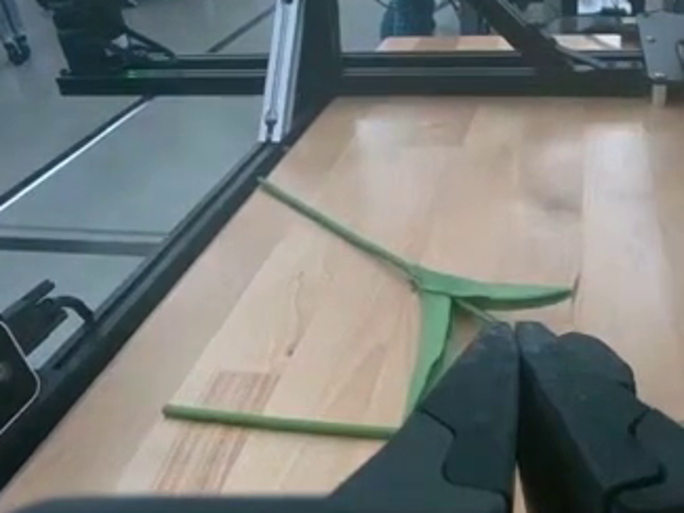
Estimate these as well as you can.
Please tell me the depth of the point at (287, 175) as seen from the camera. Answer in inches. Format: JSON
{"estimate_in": 20.3}
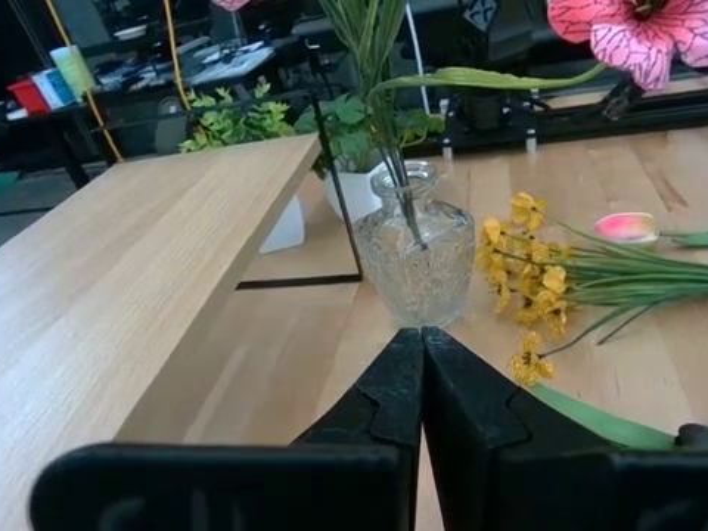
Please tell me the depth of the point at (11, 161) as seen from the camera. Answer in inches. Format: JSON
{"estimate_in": 150.3}
